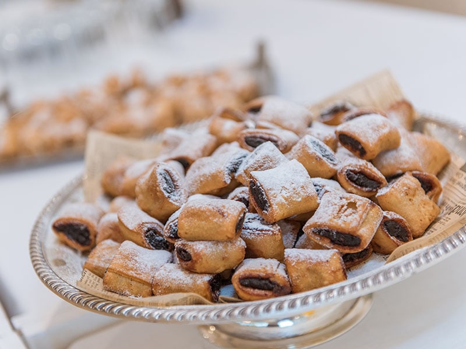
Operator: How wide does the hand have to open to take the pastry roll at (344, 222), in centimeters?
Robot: 4.7 cm
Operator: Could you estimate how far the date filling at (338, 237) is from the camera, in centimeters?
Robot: 46.1 cm
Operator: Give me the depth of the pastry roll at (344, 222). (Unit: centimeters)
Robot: 45.5 cm
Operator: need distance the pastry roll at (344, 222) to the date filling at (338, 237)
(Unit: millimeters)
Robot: 11 mm
